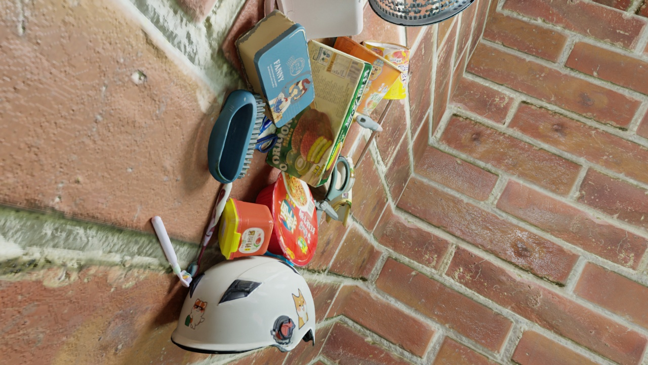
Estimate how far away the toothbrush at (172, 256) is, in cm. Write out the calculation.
Edges: (153, 217), (189, 286)
Real span across the line of sight: about 11.7 cm
Apparent span = sqrt((189 - 153)^2 + (286 - 217)^2) = 78 px
Focal length: about 460 px
Depth = focal length * real span / apparent span = 460 * 11.7 / 78 = 69.0 cm
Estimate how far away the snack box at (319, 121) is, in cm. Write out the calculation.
Edges: (341, 51), (294, 176)
Real span across the line of sight: about 24.4 cm
Apparent span = sqrt((341 - 294)^2 + (176 - 51)^2) = 134 px
Depth = focal length * real span / apparent span = 460 * 24.4 / 134 = 83.8 cm
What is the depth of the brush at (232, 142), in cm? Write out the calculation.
Edges: (248, 90), (220, 182)
Real span across the line of sight: about 13.7 cm
Apparent span = sqrt((248 - 220)^2 + (182 - 90)^2) = 96 px
Depth = focal length * real span / apparent span = 460 * 13.7 / 96 = 65.6 cm
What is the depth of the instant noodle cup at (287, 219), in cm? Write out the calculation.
Edges: (280, 172), (304, 265)
Real span across the line of sight: about 19.0 cm
Apparent span = sqrt((304 - 280)^2 + (265 - 172)^2) = 96 px
Depth = focal length * real span / apparent span = 460 * 19.0 / 96 = 91.0 cm
